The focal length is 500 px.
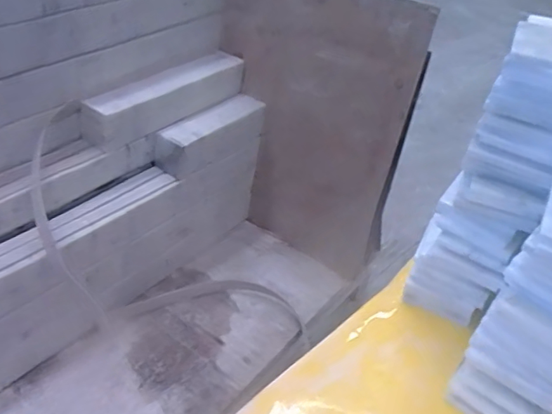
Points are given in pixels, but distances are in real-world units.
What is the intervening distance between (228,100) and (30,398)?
943mm

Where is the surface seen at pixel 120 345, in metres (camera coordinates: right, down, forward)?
(-0.405, 0.359, 1.296)

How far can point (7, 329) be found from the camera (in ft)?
3.698

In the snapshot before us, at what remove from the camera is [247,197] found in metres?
1.664

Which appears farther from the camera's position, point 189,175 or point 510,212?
point 189,175

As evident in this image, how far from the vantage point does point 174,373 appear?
1.249 m

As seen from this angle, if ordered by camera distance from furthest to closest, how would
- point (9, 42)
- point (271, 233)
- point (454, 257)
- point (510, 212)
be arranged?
point (271, 233), point (9, 42), point (454, 257), point (510, 212)

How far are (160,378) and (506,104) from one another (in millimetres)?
1031

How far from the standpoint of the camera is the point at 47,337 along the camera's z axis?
1.232 meters

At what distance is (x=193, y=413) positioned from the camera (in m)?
1.181

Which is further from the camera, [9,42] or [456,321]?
[9,42]

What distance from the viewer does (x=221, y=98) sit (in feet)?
4.893

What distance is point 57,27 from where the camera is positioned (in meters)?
1.124

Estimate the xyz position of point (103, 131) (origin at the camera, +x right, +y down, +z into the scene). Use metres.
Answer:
(-0.429, -0.187, 1.239)

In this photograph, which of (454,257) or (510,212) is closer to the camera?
(510,212)

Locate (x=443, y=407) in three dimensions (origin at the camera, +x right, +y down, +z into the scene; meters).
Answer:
(0.208, 0.250, 0.620)

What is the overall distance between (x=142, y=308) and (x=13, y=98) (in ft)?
2.067

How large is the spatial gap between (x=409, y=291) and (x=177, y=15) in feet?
3.345

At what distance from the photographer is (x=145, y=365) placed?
4.132 ft

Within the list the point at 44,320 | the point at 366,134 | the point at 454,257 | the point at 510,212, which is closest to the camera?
the point at 510,212

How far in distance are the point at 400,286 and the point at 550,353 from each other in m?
0.269

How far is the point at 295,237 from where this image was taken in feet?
5.245

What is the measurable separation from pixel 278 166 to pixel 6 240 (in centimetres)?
79.1
